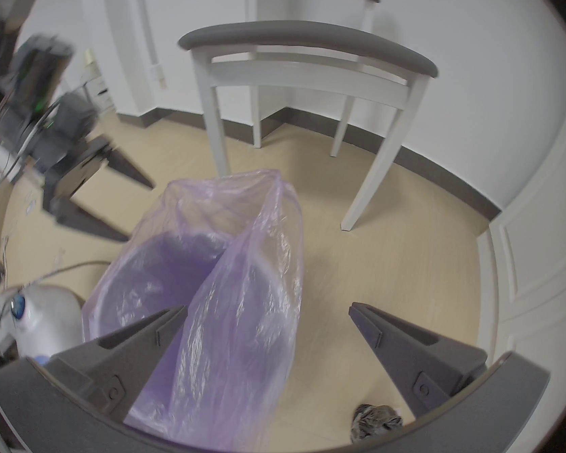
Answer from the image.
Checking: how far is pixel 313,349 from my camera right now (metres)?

0.332 m

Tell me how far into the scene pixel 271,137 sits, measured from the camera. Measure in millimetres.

761 mm

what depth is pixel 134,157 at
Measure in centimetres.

65.7 cm

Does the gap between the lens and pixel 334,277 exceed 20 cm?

Yes

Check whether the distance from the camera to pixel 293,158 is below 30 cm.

No

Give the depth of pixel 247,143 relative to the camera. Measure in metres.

0.720 m

